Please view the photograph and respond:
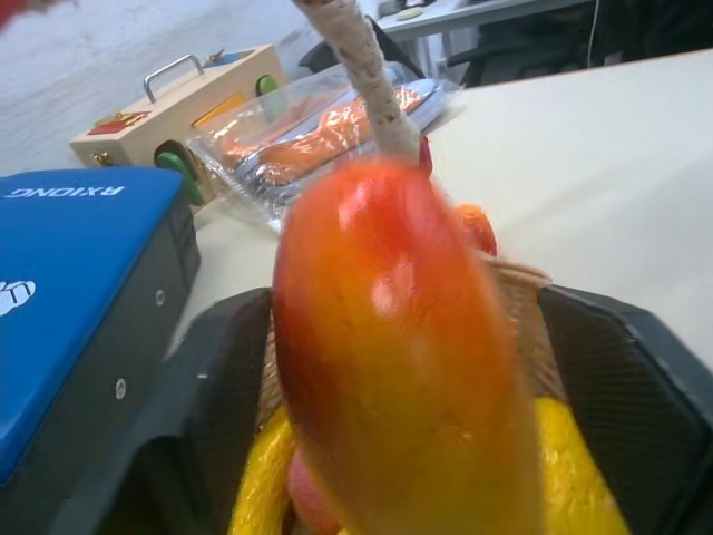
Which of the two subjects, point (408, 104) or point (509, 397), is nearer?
point (509, 397)

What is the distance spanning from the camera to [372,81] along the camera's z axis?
158mm

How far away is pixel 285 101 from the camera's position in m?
0.629

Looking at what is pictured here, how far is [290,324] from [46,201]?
41.9cm

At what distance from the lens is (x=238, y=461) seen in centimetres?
7.4

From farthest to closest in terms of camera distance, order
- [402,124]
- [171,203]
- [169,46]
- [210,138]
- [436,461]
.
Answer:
[169,46] > [210,138] > [171,203] > [402,124] > [436,461]

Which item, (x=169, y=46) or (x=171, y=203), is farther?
(x=169, y=46)

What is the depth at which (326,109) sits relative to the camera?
0.599m

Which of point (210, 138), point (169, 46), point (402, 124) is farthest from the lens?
point (169, 46)

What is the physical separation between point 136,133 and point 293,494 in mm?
511

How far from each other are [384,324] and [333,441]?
0.024 m

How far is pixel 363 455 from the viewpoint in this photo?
2.97 inches

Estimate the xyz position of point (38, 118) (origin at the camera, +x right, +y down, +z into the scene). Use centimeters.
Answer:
(-48.1, -22.9, 65.8)

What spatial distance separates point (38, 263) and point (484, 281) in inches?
13.38

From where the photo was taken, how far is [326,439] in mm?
80

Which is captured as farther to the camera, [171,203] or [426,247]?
[171,203]

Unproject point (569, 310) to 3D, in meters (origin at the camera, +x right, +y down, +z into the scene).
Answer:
(0.042, 0.008, 0.085)

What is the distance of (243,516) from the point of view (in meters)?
0.193

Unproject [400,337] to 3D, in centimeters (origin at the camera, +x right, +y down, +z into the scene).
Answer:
(0.7, 1.1, 7.3)

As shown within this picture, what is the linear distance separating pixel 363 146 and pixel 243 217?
0.179 m

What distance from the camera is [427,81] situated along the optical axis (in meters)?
0.650

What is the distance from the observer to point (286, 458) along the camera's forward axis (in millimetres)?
214
